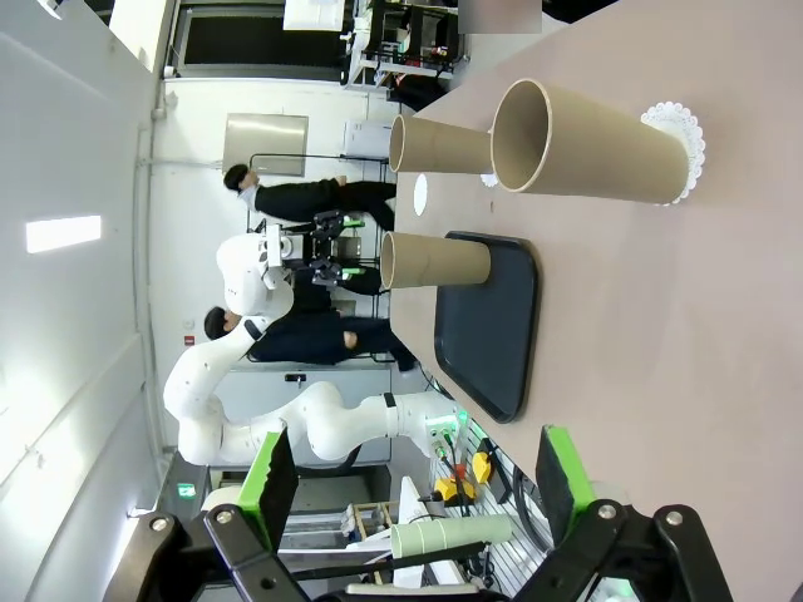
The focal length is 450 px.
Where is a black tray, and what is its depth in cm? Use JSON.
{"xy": [486, 322], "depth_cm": 71.2}
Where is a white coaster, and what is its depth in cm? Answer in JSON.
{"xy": [670, 118], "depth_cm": 33.1}
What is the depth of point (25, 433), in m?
1.807
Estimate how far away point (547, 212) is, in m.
0.539
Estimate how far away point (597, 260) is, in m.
0.450
